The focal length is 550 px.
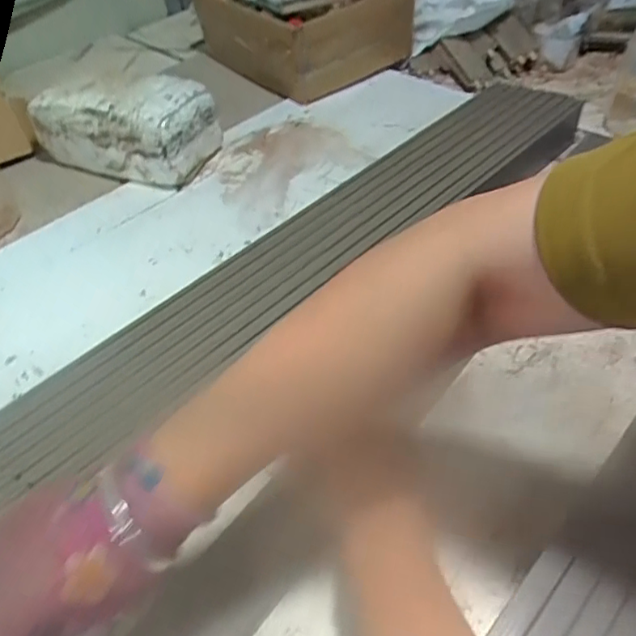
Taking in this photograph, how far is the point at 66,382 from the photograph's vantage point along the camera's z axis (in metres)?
0.455

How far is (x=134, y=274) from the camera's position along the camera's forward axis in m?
0.649

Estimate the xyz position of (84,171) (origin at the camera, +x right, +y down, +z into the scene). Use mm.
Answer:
(-359, -226, 838)

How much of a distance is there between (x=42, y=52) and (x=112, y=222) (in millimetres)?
766

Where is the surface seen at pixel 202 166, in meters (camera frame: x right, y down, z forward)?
(-0.171, -0.224, 0.807)

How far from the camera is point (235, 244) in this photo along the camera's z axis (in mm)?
680

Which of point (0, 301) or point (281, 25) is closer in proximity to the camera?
point (0, 301)

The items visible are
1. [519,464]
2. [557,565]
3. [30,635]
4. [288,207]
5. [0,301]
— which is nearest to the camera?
[30,635]

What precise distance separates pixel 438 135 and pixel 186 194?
0.360m

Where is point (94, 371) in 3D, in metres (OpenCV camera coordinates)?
(-0.190, 0.045, 0.464)

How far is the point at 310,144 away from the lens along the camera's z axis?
85.6 cm

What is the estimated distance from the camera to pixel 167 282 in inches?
24.94

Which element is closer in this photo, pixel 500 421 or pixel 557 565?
pixel 557 565

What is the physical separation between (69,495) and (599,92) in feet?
2.852

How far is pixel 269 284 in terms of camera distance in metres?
0.521

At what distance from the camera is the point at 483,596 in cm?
37.5

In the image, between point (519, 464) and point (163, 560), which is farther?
point (519, 464)

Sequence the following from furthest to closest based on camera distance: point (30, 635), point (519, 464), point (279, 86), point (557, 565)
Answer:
1. point (279, 86)
2. point (519, 464)
3. point (557, 565)
4. point (30, 635)

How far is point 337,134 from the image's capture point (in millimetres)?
851

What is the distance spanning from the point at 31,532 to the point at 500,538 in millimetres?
312

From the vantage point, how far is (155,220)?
74.9 centimetres

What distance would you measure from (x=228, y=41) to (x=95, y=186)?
0.422 m

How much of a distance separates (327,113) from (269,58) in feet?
0.536
